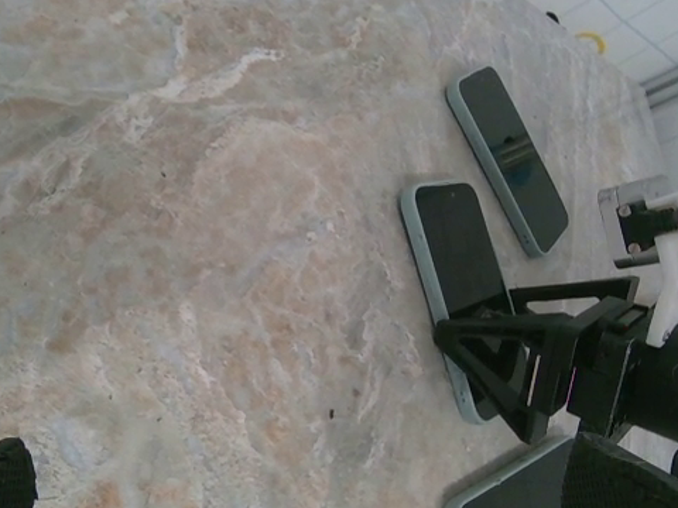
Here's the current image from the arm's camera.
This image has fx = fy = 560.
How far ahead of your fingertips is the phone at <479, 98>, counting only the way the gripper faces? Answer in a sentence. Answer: Depth-wise, along the approach, the phone at <479, 98> lies in front of the fingers by 36.0 cm.
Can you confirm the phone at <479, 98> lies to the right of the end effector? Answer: Yes.
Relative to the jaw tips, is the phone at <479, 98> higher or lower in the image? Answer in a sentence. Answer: The phone at <479, 98> is higher in the image.
